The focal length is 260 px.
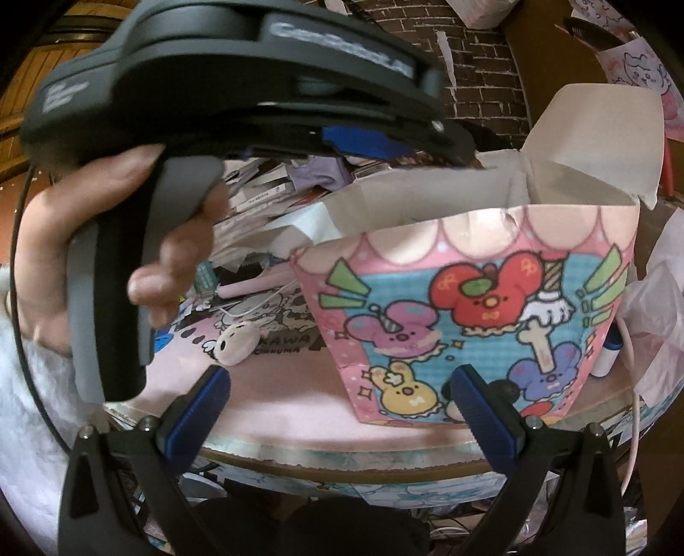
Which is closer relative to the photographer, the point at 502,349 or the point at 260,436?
the point at 502,349

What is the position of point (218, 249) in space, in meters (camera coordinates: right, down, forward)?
(-0.233, -0.074, 0.456)

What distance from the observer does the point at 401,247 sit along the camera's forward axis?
3.56 inches

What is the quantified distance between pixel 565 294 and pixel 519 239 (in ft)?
0.11

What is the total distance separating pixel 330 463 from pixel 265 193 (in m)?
0.43

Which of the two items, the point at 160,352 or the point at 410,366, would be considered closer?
the point at 410,366

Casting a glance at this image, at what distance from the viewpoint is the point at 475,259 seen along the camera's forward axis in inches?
3.13

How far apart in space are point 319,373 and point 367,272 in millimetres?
163

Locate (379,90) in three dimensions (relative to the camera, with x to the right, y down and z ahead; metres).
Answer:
(0.009, -0.046, 0.048)

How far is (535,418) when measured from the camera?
0.06 metres

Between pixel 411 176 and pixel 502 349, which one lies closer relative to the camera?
pixel 502 349

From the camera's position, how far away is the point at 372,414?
0.15 meters

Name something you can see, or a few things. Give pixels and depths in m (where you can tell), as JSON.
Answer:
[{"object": "pink table mat", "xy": [290, 397], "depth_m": 0.212}, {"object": "small plush toy", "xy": [237, 342], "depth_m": 0.263}, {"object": "white plastic bag", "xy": [654, 308]}]

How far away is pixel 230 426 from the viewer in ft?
0.64

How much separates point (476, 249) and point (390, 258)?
0.03 metres

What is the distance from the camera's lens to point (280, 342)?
289 mm

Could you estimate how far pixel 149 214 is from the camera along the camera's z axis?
67 millimetres

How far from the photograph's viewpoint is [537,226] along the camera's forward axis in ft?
0.22
